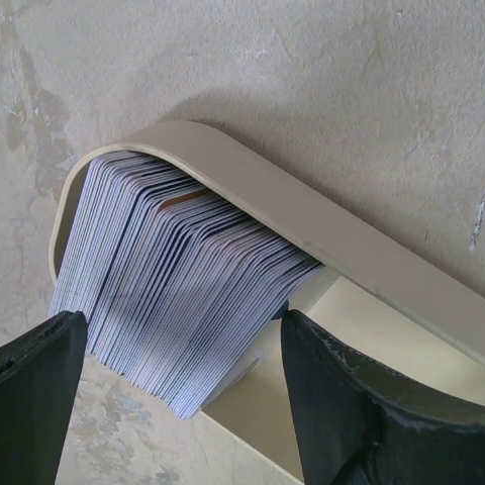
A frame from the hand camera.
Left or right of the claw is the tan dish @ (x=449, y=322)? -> right
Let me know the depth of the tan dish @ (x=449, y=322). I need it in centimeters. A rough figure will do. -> ~13 cm
